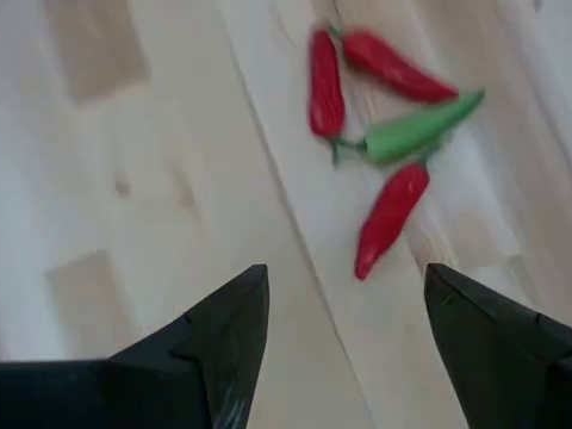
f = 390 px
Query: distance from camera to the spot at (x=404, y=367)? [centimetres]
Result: 16.9 cm.
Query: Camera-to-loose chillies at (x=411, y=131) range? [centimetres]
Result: 16.5 cm.
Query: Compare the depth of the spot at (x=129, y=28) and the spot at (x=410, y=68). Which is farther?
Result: The spot at (x=129, y=28).
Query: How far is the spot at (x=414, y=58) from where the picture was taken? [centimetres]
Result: 17.7 cm.
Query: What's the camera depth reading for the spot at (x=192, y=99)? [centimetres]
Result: 20.0 cm.
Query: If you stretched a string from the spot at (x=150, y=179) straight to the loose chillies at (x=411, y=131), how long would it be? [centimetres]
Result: 13.0 cm.
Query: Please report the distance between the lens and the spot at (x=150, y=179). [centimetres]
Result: 20.2 cm.
